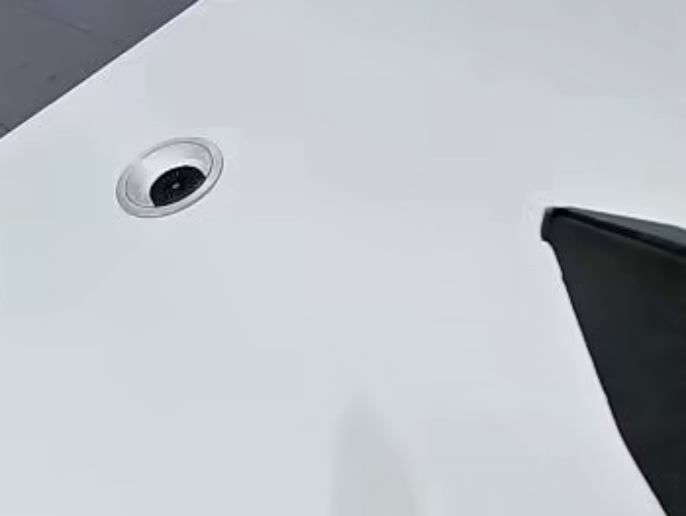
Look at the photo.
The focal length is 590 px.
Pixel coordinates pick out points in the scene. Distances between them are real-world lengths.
Straight-line distance, the spot at pixel (x=296, y=432) to the spot at pixel (x=48, y=185): 24 cm.
Seen from the camera, the spot at pixel (x=210, y=301) lies at a depth of 27 cm.
The range from the camera to the spot at pixel (x=610, y=365) is 9 cm.
A string stretched from the spot at pixel (x=167, y=222) to the spot at pixel (x=210, y=301) would measure 7 cm.
Of the spot at pixel (x=30, y=173) and the spot at pixel (x=167, y=222), the one nearer the lens is the spot at pixel (x=167, y=222).
The spot at pixel (x=349, y=473) sits 21 cm from the camera.
